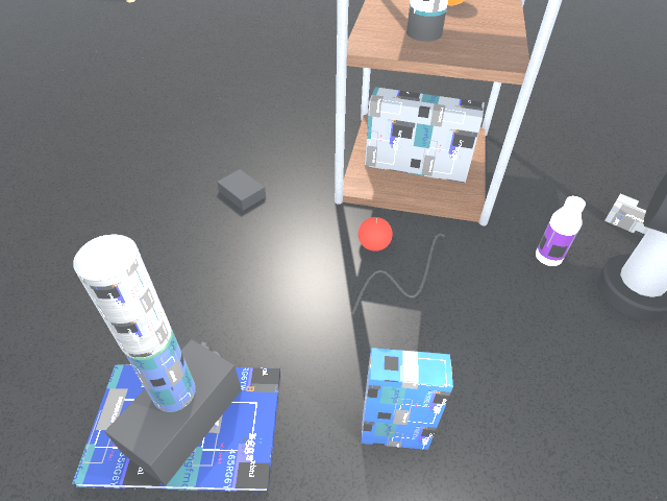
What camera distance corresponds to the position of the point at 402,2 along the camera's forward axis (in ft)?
3.006

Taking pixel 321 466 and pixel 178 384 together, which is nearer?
pixel 178 384

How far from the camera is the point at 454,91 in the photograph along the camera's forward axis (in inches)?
51.29

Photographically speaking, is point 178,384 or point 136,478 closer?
point 178,384

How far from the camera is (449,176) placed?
1.014 metres

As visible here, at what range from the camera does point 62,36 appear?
1509 mm

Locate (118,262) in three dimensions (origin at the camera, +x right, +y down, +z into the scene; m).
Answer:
(-0.183, 0.010, 0.414)

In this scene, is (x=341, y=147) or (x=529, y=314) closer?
(x=529, y=314)

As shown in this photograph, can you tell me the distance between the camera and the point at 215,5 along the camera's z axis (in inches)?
66.02

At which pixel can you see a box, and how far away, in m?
(422, 134), 0.958 m

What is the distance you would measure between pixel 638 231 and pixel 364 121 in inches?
24.56

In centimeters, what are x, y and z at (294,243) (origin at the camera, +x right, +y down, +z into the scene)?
(-7.4, -1.3, 92.0)

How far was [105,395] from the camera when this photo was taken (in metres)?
0.696

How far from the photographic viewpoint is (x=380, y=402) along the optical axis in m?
0.571

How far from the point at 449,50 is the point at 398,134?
0.708ft

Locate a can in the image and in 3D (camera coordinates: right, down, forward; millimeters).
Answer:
[123, 293], at (-184, 38, 427)

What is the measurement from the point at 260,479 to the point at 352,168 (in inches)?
25.42

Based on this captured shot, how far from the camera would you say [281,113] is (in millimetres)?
1223

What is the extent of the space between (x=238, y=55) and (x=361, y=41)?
73.9 cm
